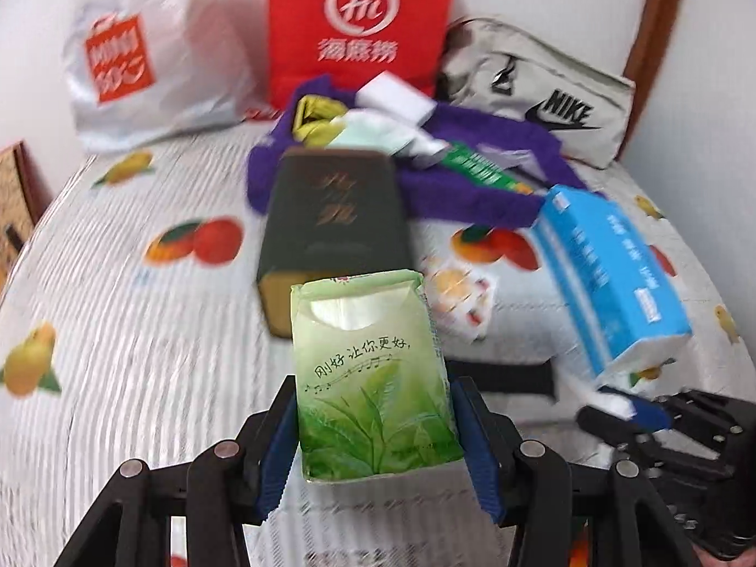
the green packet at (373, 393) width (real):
2 inches
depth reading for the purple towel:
10 inches
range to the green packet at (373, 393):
4 inches
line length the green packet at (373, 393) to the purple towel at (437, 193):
8 inches
